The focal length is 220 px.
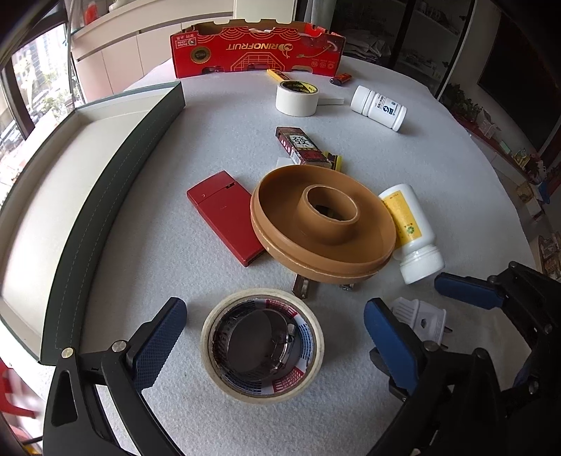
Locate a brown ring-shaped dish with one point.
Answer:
(322, 219)

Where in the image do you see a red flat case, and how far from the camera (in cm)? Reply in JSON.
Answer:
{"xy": [224, 216], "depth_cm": 13.0}

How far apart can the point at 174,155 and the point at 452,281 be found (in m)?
0.245

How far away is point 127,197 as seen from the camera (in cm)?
14.2

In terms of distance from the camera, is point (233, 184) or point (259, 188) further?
point (233, 184)

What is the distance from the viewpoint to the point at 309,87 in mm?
207

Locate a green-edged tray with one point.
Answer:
(87, 182)

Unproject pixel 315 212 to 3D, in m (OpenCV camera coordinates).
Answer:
(0.019, -0.013, 0.103)

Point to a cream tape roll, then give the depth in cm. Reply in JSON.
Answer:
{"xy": [261, 346], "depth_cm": 10.3}

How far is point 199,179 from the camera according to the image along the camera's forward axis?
0.156m

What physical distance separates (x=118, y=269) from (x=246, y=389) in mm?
111

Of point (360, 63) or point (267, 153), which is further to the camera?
point (360, 63)

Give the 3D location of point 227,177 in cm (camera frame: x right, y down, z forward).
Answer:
(-3.4, -4.4, 14.5)

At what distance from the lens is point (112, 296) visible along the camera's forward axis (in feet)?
0.350

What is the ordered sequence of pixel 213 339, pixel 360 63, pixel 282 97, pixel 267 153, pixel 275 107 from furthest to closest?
pixel 360 63 > pixel 275 107 > pixel 282 97 > pixel 267 153 > pixel 213 339

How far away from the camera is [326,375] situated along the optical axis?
3.92 inches

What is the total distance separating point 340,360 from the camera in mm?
104

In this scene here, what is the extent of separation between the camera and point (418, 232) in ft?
0.362

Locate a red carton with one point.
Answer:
[257, 49]

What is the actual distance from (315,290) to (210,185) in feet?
0.318

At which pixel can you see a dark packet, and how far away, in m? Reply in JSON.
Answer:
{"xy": [301, 146], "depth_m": 0.157}

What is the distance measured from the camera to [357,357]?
105 mm

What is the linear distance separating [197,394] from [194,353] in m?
0.024
